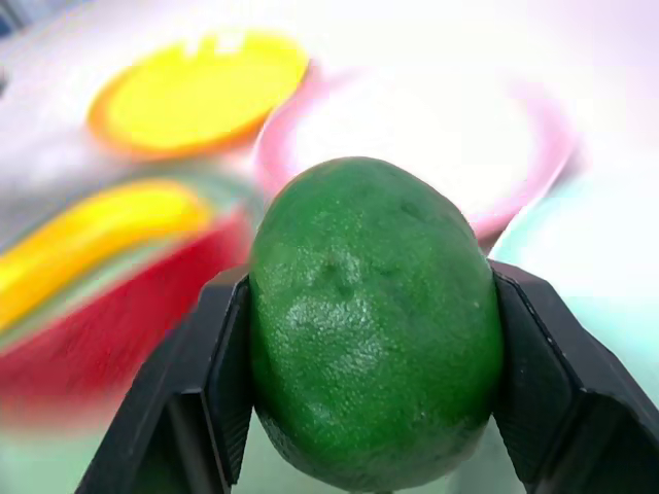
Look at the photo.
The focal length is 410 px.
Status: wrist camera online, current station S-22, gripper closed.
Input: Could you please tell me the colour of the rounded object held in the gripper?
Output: The rounded object in the gripper is green.
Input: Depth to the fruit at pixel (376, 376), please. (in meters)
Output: 0.065 m
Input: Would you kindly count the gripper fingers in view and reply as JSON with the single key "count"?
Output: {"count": 2}
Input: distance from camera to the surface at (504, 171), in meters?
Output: 0.240 m
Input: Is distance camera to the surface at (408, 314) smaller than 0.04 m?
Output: no
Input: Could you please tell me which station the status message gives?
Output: Station S-22.
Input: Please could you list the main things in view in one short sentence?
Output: In view are a green rounded fruit held by dark gripper fingers, a yellow plate, a pink-rimmed plate, a pale teal dish, a long yellow object and a red object.
